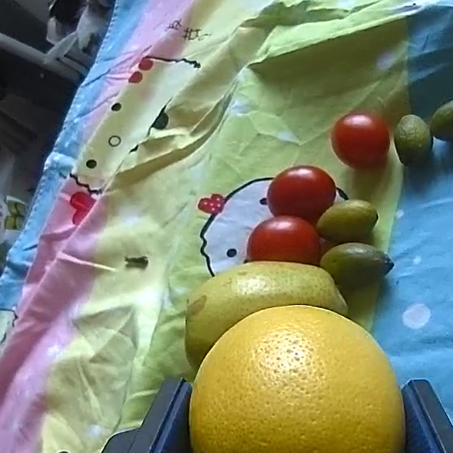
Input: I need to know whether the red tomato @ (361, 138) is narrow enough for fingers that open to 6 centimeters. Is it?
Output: Yes
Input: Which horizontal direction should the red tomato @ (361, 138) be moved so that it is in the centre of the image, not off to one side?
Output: Left
